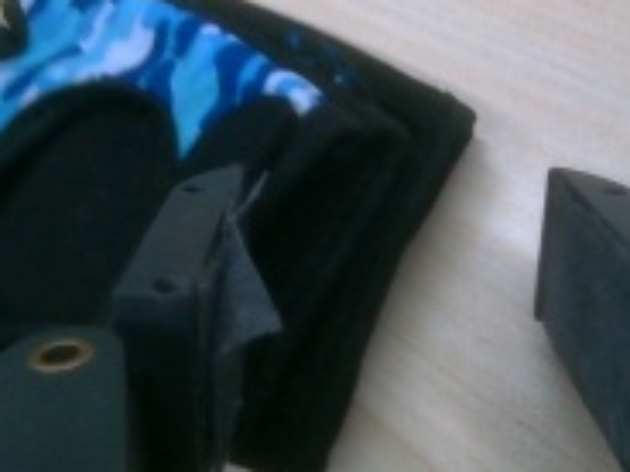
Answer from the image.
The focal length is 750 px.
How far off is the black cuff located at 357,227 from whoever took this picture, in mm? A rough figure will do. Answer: 124
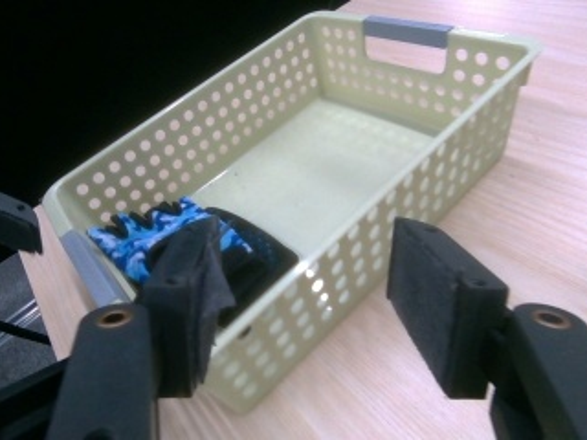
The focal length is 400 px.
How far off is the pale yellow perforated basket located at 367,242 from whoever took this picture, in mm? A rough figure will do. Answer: 224
